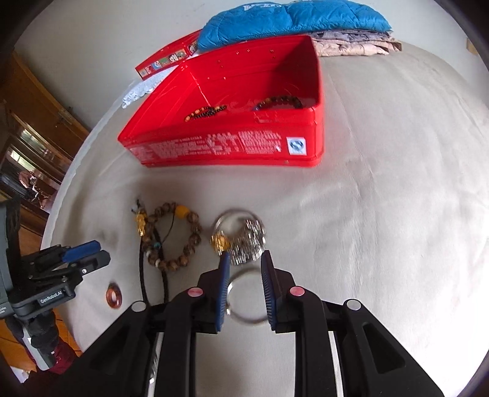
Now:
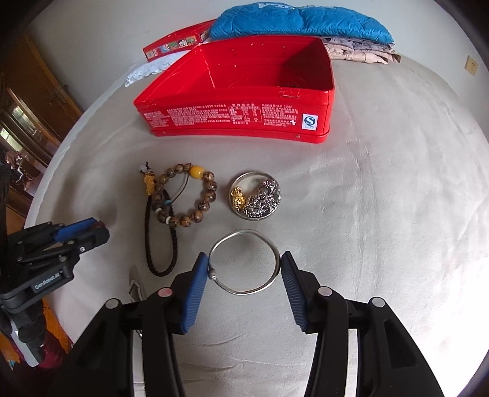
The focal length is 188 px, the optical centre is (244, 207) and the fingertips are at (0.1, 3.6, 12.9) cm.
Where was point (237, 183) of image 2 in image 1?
[220, 224]
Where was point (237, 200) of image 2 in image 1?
[219, 246]
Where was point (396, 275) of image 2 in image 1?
[395, 319]
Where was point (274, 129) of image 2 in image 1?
[259, 156]
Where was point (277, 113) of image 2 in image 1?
[258, 140]
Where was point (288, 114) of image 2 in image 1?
[271, 140]
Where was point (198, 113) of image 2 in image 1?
[178, 147]
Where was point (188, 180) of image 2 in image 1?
[174, 221]
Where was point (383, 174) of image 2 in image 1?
[388, 199]
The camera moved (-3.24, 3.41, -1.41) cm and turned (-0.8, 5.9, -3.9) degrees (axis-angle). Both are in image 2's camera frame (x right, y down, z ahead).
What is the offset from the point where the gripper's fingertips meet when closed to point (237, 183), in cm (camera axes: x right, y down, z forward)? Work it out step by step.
In image 1: (220, 224)
Lens distortion: small
Without the rotation = (220, 224) rotated by (0.8, -5.9, 3.9) degrees = (199, 219)
Disparity in x = 199 - 237 = -38 px
Pixels from centre = 199 - 244 = -45 px
Depth = (focal length * move right - pixels from centre * move ahead) / disparity = (188 * (-3.24) - (-45) * (-1.41)) / (-38) = (-609.12 - 63.45) / (-38) = -672.57 / (-38) = 17.7 cm
Right of the camera = (x - centre x) * depth / focal length = (237 - 244) * 17.7 / 188 = -0.7 cm
Down from the camera = (y - centre y) * depth / focal length = (183 - 207) * 17.7 / 188 = -2.3 cm
Offset = (right, down, depth) - fingertips = (-0.7, -2.3, 17.7) - (0.1, 3.6, 12.9) = (-0.8, -5.9, 4.8) cm
Between the fingers? no
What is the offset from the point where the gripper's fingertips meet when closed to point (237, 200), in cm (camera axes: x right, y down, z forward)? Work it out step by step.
In image 1: (219, 246)
Lens distortion: small
Without the rotation = (219, 246) rotated by (0.8, -5.9, 3.9) degrees = (196, 242)
Disparity in y = 242 - 200 = 42 px
Pixels from centre = 242 - 207 = 35 px
Depth = (focal length * move down - pixels from centre * move ahead) / disparity = (188 * 3.41 - 35 * (-1.41)) / 42 = (641.08 - (-49.35)) / 42 = 690.43 / 42 = 16.4 cm
Right of the camera = (x - centre x) * depth / focal length = (237 - 244) * 16.4 / 188 = -0.6 cm
Down from the camera = (y - centre y) * depth / focal length = (200 - 207) * 16.4 / 188 = -0.6 cm
Offset = (right, down, depth) - fingertips = (-0.6, -0.6, 16.4) - (0.1, 3.6, 12.9) = (-0.7, -4.2, 3.5) cm
Between the fingers? no
